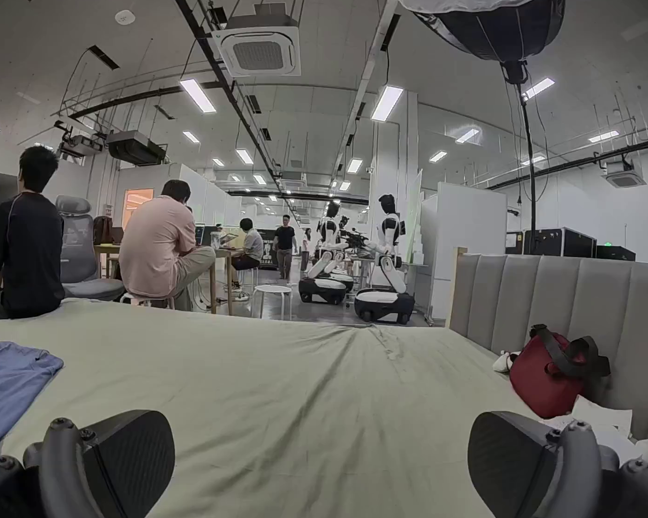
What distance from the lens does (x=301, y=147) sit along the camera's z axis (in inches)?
293.29

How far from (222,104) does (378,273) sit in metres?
5.183

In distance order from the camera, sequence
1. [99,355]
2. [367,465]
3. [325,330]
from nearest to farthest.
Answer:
[367,465], [99,355], [325,330]

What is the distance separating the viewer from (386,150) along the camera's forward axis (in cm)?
573.5

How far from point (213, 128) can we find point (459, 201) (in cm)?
652.7

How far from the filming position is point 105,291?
144.2 centimetres

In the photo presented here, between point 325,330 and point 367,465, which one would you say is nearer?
point 367,465

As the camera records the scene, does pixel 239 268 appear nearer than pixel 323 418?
No

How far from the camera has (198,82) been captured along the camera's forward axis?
11.053 ft

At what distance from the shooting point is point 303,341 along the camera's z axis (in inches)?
32.70

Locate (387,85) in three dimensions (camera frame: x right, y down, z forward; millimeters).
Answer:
(950, -2665, 3417)

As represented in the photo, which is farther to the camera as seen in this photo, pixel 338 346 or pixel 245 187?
pixel 245 187

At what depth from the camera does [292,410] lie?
43.3 centimetres

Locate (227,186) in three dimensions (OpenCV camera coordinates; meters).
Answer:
(-2.916, -2.251, 7.515)

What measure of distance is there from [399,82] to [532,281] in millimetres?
6069

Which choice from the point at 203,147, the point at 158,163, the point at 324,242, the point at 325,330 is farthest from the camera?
the point at 203,147

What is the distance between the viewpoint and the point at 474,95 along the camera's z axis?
4744 mm

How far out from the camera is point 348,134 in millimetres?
6366

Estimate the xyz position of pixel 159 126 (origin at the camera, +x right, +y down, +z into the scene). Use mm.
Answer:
(-4366, -3676, 5694)

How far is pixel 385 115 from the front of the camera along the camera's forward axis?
438.2cm

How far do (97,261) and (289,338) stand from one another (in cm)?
211.2

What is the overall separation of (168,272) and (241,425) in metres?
1.289

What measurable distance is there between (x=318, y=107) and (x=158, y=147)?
430.0 centimetres
